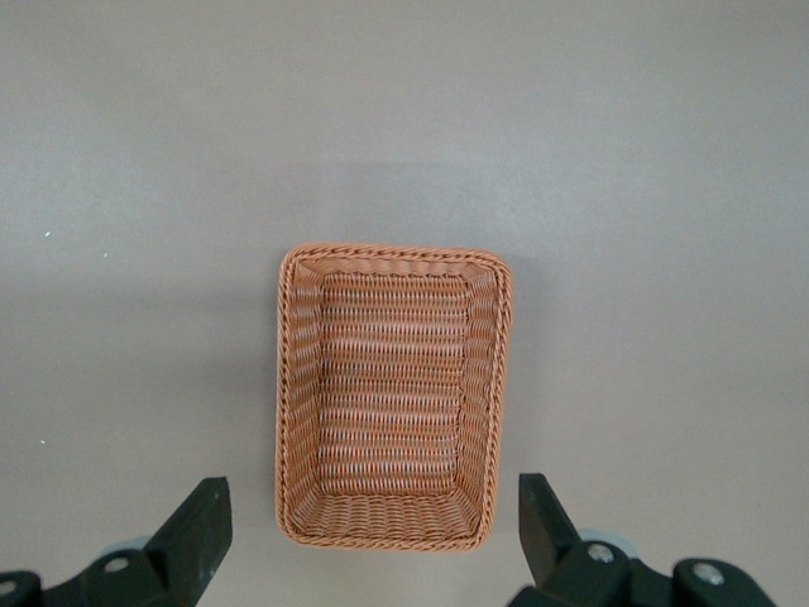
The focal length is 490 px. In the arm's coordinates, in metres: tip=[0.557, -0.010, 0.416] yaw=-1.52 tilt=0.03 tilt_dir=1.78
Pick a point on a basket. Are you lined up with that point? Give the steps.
Basket: at (395, 331)
Going straight down, the gripper lands at: (404, 315)
Error right in the picture ~ -0.011 m
Error up in the picture ~ -0.019 m
Picture right, in the arm's axes = (cos(yaw), sin(yaw)) = (cos(-1.52), sin(-1.52)) = (0.051, -0.999)
Picture up, in the arm's axes = (-sin(yaw), cos(yaw)) = (0.999, 0.051)
Move = error right * picture right + error up * picture up = -0.011 * (0.051, -0.999) + (-0.019) * (0.999, 0.051) = (-0.020, 0.010) m
Goal = tip + move = (0.557, -0.010) + (-0.020, 0.010) = (0.537, 0.000) m
Length of the move = sqrt((-0.020)**2 + 0.010**2) = 0.022 m
Lined up (within 0.02 m)? 0.022 >= 0.02, so no
